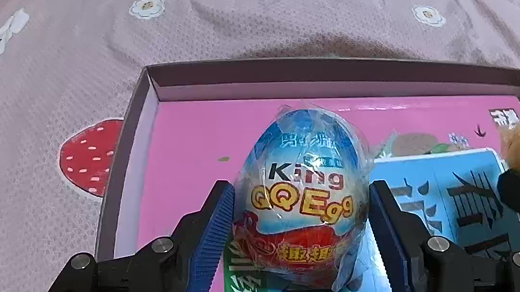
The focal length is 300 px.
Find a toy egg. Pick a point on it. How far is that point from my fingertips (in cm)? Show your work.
Where the fingertips would meet: at (302, 187), depth ~ 13.1 cm
Toy egg: at (303, 181), depth ~ 9.7 cm
Ahead = object depth - fingertip depth = 9.7 - 13.1 = -3.4 cm
Right of the fingertips ~ 0.0 cm
Down from the fingertips ~ -1.1 cm
Distance = sqrt(ahead**2 + right**2 + down**2) = sqrt((-3.4)**2 + 0.0**2 + (-1.1)**2) = 3.6 cm
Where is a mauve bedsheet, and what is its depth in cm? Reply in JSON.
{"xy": [50, 60], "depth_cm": 18.9}
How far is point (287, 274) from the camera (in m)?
0.102
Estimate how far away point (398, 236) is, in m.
0.082
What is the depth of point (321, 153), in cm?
10.3
